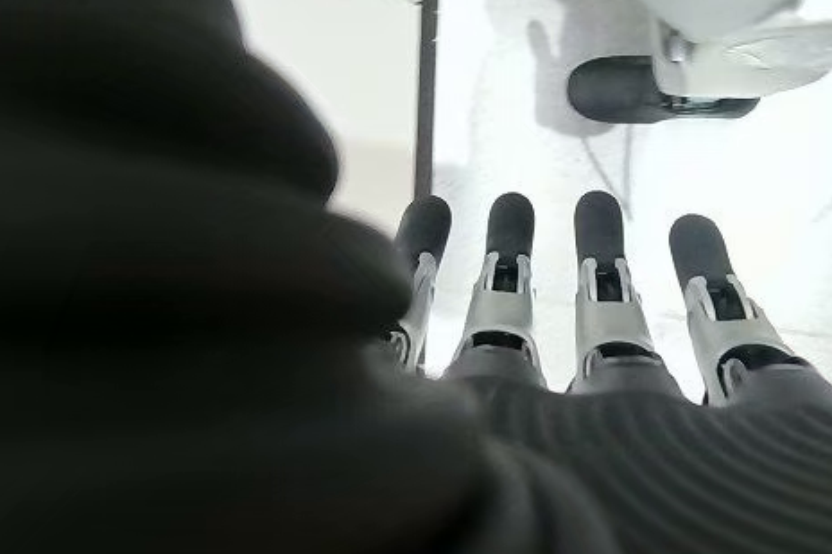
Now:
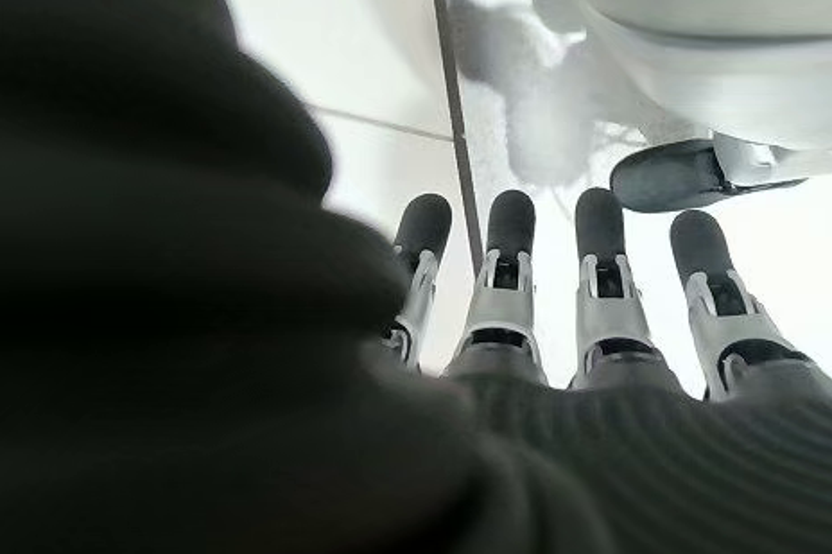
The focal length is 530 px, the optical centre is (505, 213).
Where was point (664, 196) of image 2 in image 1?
[612, 104]
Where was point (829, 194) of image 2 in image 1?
[768, 134]
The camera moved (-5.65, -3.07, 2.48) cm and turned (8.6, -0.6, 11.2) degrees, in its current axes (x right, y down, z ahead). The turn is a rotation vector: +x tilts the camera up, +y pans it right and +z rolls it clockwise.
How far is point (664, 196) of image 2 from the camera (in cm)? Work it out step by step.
Same point in image 1: (612, 104)
Lens distortion: small
Corrected for the turn = (612, 104) rotated by (-8.6, 0.6, -11.2) degrees = (600, 166)
Shift in x = 600 - 664 = -64 px
Pixels from centre = 600 - 505 = 95 px
Depth = (focal length · move right - pixels from centre · move ahead) / shift = (530 · (-5.65) - 95 · 2.48) / (-64) = (-2994.5 - 235.6) / (-64) = -3230.1 / (-64) = 50.5 cm
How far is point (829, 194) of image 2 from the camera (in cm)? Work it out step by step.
Same point in image 1: (768, 134)
Lens distortion: small
Corrected for the turn = (768, 134) rotated by (-8.6, 0.6, -11.2) degrees = (758, 164)
Shift in x = 758 - 829 = -71 px
Pixels from centre = 758 - 505 = 253 px
Depth = (focal length · move right - pixels from centre · move ahead) / shift = (530 · (-5.65) - 253 · 2.48) / (-71) = (-2994.5 - 627.44) / (-71) = -3621.94 / (-71) = 51.0 cm
